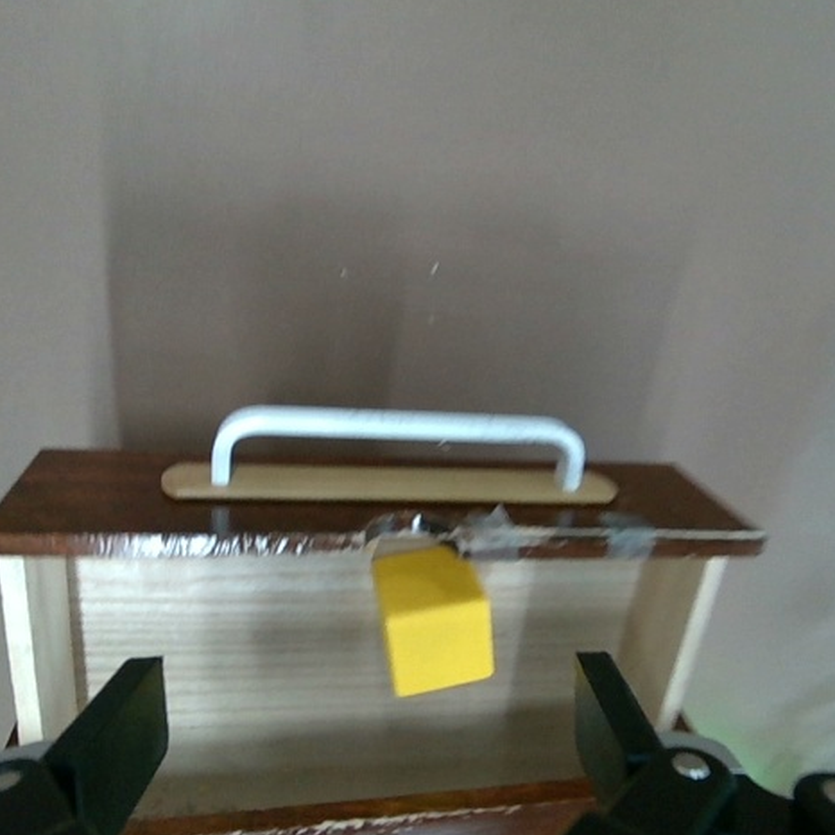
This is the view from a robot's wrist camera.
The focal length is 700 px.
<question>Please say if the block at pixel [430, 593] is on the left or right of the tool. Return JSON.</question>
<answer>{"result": "right"}</answer>
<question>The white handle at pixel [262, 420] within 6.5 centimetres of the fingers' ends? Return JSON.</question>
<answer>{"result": false}</answer>
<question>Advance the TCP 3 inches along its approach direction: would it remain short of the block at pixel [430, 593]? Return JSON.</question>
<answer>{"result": true}</answer>
